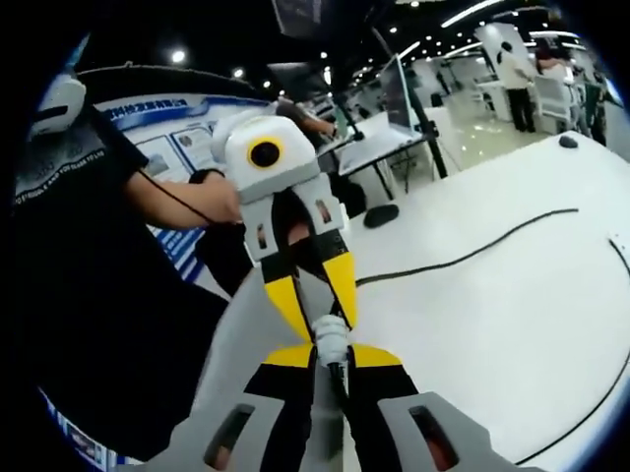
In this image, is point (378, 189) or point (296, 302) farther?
point (378, 189)

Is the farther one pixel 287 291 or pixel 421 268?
pixel 421 268

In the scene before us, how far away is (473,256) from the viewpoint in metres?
0.30

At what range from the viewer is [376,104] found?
4.26 meters

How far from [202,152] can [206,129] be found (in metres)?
0.40

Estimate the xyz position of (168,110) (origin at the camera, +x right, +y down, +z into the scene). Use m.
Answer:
(-1.509, -1.298, 1.269)

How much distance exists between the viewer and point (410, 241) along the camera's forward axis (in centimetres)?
41.4

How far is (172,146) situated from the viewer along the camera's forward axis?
1313mm

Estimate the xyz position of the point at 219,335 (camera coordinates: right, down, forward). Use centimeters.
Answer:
(-14.3, 12.5, 23.7)

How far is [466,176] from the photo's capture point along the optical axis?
475mm

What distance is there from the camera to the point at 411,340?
0.26 metres

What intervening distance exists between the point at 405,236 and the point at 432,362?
283 millimetres

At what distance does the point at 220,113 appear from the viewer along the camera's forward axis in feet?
6.76

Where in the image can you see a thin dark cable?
(340, 378)

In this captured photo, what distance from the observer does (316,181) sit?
0.16 meters

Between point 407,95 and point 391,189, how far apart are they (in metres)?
1.37

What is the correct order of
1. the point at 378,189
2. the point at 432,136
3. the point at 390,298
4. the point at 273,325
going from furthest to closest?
the point at 378,189 > the point at 432,136 > the point at 390,298 > the point at 273,325

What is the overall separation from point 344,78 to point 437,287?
5650 millimetres
